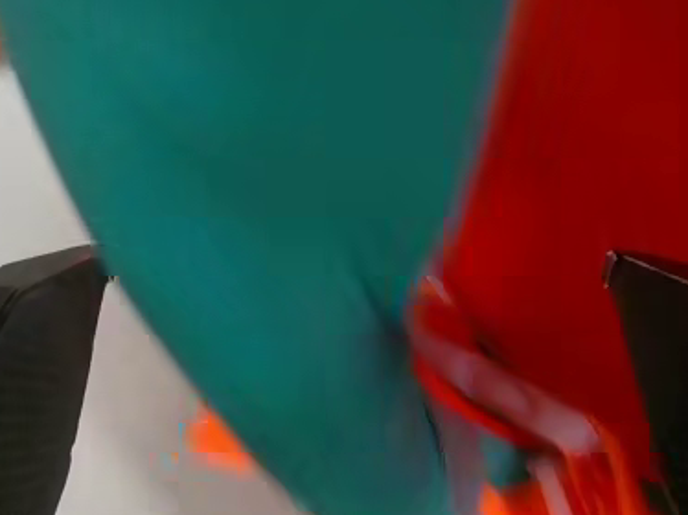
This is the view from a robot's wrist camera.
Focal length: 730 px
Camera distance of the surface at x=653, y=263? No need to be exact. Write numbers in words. ten centimetres
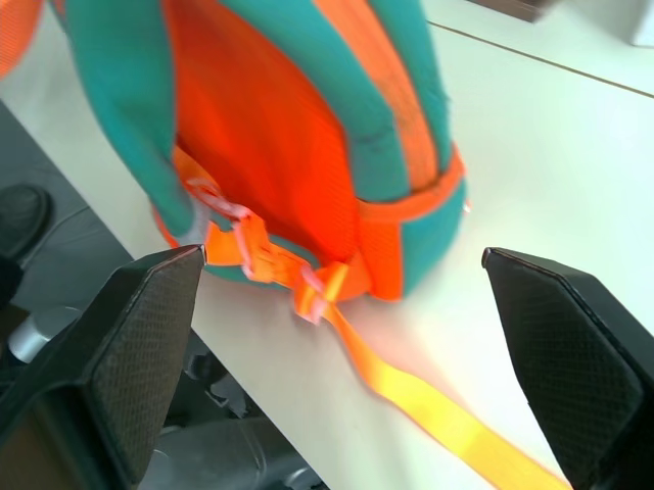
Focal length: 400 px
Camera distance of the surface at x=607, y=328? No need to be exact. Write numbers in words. six centimetres
